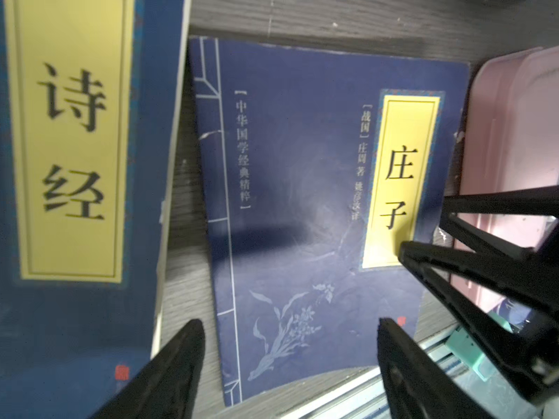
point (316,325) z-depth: 15 cm
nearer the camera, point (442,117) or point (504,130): Point (442,117)
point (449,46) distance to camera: 14 cm
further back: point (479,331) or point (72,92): Point (479,331)
